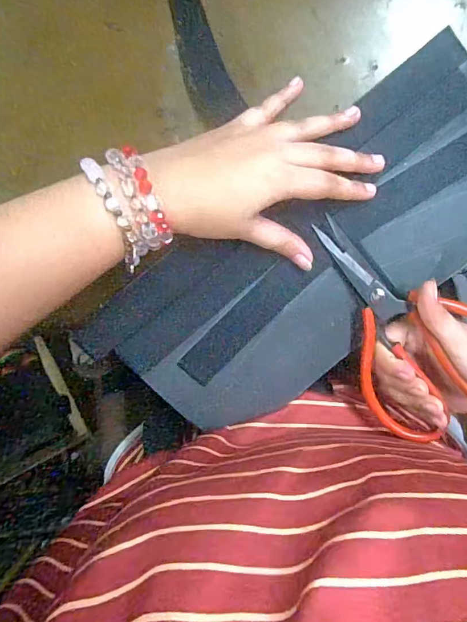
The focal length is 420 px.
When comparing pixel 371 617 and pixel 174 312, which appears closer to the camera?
pixel 371 617

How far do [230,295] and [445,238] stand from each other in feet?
0.544

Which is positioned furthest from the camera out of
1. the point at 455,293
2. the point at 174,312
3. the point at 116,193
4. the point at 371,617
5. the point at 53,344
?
the point at 455,293

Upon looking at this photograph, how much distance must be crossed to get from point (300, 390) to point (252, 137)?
0.625 feet

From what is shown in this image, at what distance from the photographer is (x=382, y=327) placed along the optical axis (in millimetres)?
300

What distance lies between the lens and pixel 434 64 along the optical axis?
265 millimetres

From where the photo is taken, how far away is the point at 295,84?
10.97 inches

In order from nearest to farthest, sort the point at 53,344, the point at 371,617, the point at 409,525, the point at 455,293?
the point at 371,617 < the point at 409,525 < the point at 53,344 < the point at 455,293

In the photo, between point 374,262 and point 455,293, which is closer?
point 374,262

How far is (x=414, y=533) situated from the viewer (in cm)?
19.7

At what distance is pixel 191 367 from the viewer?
0.318m

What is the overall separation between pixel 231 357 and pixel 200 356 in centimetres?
2.2

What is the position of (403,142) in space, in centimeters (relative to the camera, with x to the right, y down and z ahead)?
(12.4, -12.4, 28.0)

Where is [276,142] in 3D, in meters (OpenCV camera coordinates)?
(0.029, -0.110, 0.263)

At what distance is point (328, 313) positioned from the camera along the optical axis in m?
0.312

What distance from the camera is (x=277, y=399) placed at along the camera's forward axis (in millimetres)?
334

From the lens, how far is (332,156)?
0.879ft

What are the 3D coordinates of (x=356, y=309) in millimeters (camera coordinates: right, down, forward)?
(95, -3, 310)

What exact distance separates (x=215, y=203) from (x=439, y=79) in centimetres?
18.5

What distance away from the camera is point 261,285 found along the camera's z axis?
12.01 inches

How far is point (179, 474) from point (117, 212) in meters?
0.157

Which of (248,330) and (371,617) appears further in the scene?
(248,330)

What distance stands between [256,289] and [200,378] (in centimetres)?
7.7
